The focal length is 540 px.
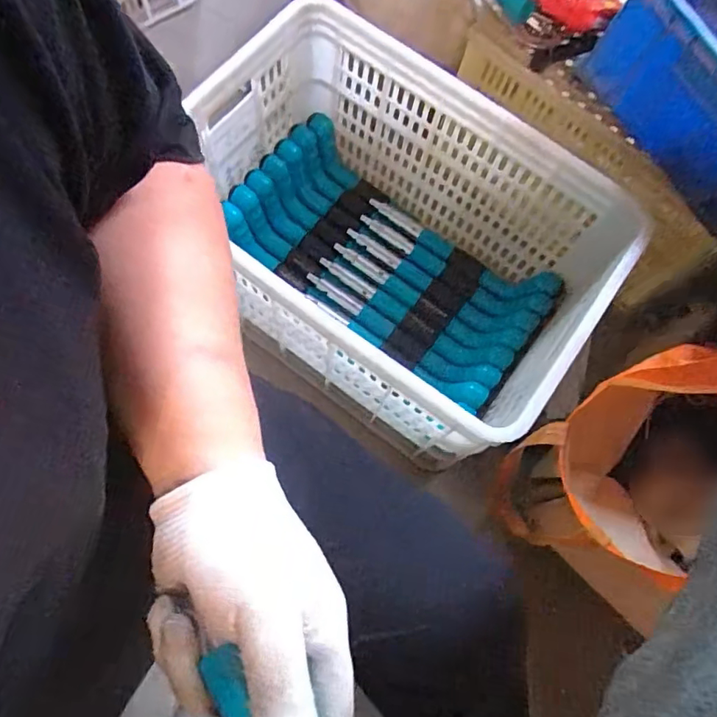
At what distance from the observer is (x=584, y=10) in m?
0.672

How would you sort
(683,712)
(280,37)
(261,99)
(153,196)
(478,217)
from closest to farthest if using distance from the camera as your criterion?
(683,712) < (153,196) < (280,37) < (261,99) < (478,217)

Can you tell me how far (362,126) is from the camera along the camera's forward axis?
2.752 feet

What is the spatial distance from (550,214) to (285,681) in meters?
0.705

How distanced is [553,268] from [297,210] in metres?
0.405

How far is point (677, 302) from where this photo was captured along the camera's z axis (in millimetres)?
836

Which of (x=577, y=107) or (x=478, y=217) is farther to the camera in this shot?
(x=478, y=217)

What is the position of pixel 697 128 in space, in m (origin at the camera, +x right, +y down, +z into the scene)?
(0.392, -0.266, 0.642)

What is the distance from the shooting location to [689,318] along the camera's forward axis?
767mm

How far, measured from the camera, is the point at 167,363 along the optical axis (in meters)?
0.254

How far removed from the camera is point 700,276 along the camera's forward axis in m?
0.798

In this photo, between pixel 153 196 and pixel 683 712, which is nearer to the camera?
pixel 683 712

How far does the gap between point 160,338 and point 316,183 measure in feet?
2.232

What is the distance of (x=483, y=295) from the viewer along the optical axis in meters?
0.903

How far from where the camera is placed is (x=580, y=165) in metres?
0.672

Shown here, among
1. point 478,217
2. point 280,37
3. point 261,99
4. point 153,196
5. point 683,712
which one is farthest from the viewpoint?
point 478,217

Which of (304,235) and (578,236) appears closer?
(578,236)

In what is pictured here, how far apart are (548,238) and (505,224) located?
0.066 metres

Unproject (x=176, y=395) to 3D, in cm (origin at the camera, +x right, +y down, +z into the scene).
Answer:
(-8.5, 1.7, 25.1)

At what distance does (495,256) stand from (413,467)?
1.193ft

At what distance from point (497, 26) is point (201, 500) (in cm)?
76.6

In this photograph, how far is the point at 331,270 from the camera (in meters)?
0.867

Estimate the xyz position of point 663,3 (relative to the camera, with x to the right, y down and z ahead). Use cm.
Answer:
(31.6, -36.8, 57.8)
